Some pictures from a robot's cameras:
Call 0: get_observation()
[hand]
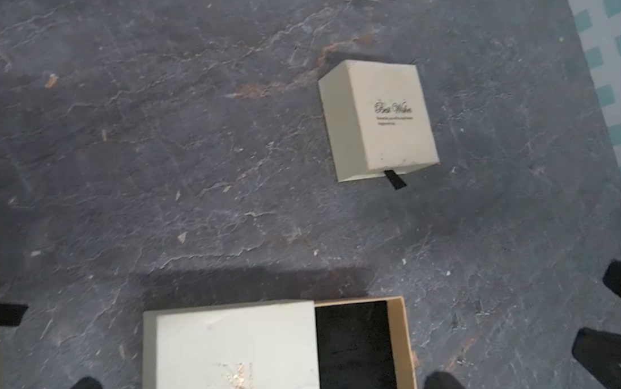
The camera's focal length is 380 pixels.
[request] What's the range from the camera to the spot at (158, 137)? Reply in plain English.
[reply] In this image, the depth of the spot at (158, 137) is roughly 226 mm.
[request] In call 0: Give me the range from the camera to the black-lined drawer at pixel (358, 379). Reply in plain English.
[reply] The black-lined drawer at pixel (358, 379) appears at a camera distance of 255 mm.
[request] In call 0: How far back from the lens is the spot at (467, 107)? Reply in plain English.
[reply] The spot at (467, 107) has a depth from the camera of 427 mm.
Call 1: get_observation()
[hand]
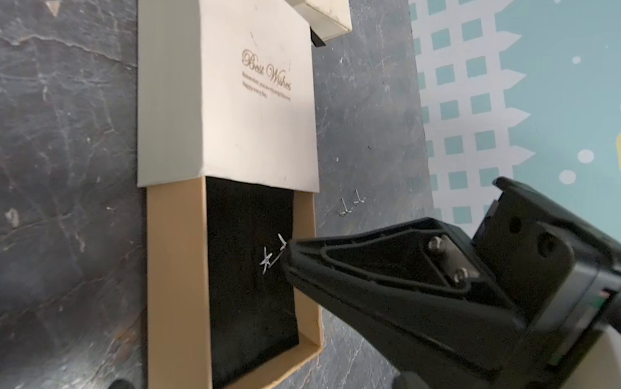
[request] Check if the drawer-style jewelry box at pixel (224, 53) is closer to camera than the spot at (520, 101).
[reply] yes
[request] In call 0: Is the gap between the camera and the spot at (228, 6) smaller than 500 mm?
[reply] yes
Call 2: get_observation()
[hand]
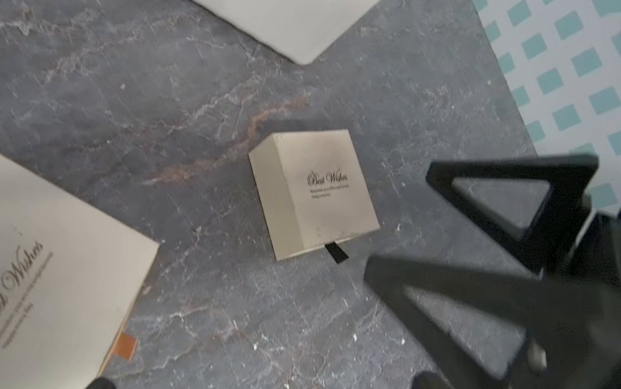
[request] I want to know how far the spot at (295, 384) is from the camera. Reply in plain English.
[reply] The estimated depth of the spot at (295, 384) from the camera is 257 mm.
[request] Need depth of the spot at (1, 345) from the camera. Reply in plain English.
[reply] The depth at the spot at (1, 345) is 139 mm.
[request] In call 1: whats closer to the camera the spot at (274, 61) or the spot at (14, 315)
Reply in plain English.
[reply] Depth-wise, of the spot at (274, 61) and the spot at (14, 315), the nearer is the spot at (14, 315).
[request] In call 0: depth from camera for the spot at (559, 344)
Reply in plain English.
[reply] The picture puts the spot at (559, 344) at a depth of 429 mm.
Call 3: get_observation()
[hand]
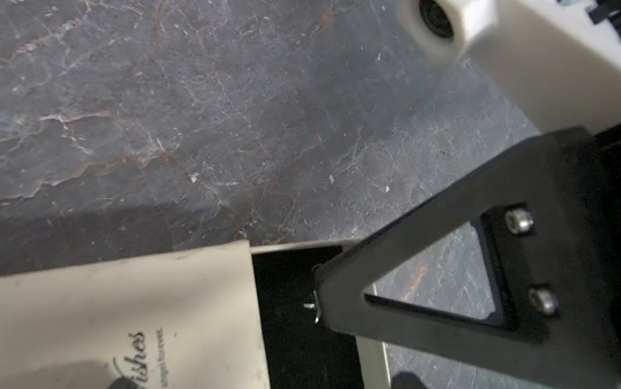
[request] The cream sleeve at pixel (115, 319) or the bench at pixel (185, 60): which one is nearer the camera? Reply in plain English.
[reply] Checking the cream sleeve at pixel (115, 319) against the bench at pixel (185, 60), the one with less depth is the cream sleeve.
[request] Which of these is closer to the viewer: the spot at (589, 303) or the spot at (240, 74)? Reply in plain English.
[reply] Comparing the spot at (589, 303) with the spot at (240, 74), the nearer to the camera is the spot at (589, 303).
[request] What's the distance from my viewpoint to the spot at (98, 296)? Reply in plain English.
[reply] Seen from the camera, the spot at (98, 296) lies at a depth of 93 mm.
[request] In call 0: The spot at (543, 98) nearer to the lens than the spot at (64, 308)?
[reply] no
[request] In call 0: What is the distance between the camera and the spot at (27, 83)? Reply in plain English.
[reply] Relative to the camera, the spot at (27, 83) sits at a depth of 189 mm.
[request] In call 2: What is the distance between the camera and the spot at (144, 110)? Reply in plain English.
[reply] The distance from the camera to the spot at (144, 110) is 246 mm.
